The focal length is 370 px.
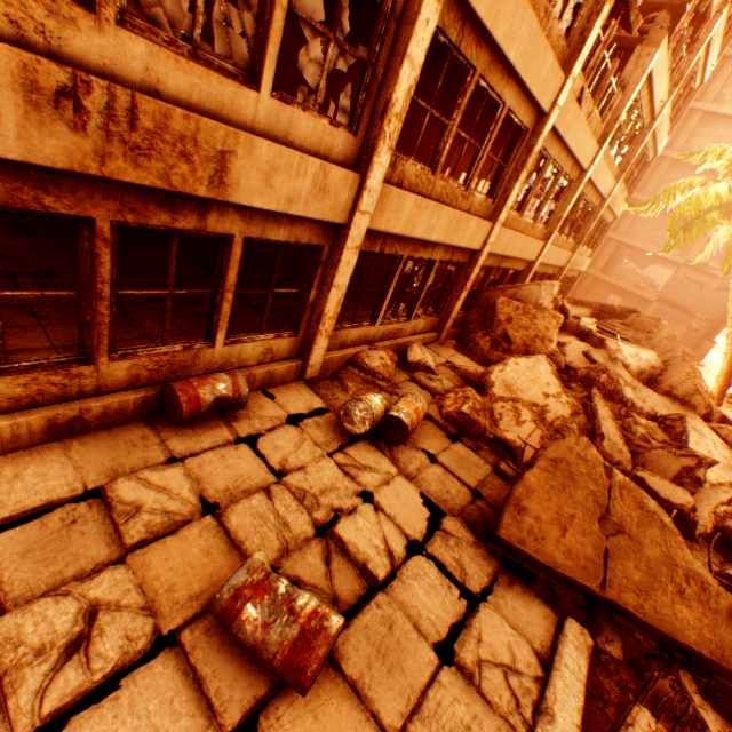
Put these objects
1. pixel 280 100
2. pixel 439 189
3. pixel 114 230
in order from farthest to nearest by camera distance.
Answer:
pixel 439 189
pixel 280 100
pixel 114 230

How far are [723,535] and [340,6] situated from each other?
8.99 metres

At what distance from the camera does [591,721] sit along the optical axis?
359cm

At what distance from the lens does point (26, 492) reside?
339cm

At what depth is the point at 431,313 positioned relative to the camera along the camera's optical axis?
9.71 m

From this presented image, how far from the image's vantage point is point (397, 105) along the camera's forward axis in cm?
473

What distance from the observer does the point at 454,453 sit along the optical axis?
6.38 meters

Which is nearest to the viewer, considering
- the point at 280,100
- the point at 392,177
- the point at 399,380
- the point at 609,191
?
the point at 280,100

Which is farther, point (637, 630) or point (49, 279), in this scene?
point (49, 279)

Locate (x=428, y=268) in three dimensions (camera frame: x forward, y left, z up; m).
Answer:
(8.22, -1.40, 2.20)

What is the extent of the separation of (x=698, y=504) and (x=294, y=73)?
14.5 meters

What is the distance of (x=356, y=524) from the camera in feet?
14.1

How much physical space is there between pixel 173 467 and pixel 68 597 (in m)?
1.42

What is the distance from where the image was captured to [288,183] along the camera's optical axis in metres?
4.30

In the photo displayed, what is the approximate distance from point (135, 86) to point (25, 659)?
429 centimetres

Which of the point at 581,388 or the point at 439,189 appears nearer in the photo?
the point at 439,189

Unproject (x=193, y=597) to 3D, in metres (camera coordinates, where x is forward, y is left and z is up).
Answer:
(3.14, 1.48, -1.99)

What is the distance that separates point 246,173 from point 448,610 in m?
5.11

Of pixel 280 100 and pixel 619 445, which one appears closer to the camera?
pixel 280 100

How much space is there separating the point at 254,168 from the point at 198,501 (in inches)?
142

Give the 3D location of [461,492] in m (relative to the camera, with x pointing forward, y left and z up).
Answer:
(5.73, -1.49, -1.98)

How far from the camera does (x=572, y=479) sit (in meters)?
5.02

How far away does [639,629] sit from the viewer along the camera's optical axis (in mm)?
4215
